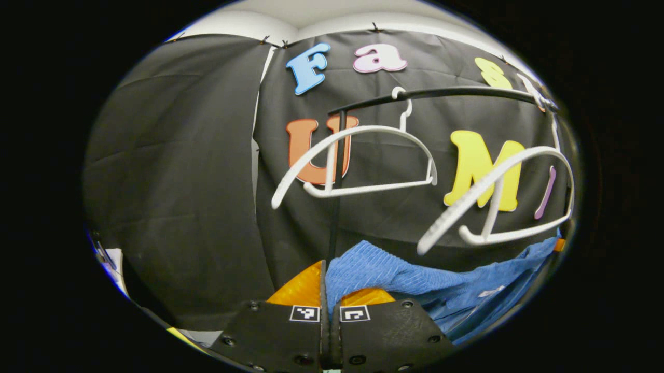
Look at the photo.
pixel (x=471, y=215) range from camera:
40.8 centimeters
pixel (x=448, y=176) range from camera:
42.9 centimeters
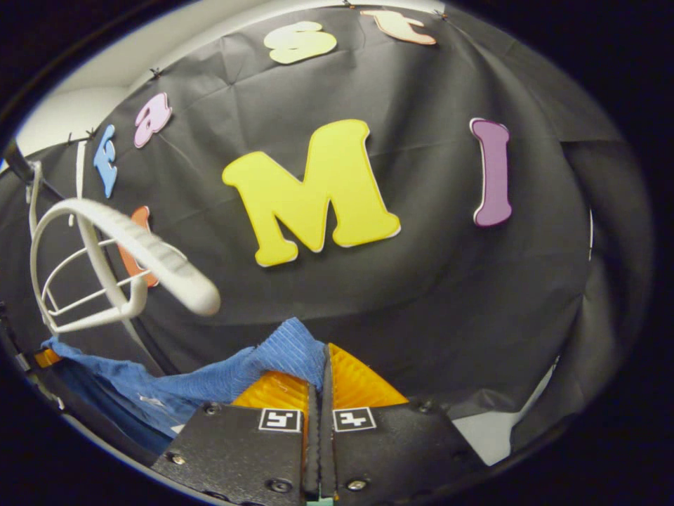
pixel (x=338, y=91) range from camera:
38.2 centimeters
pixel (x=395, y=206) range from camera:
44.9 centimeters
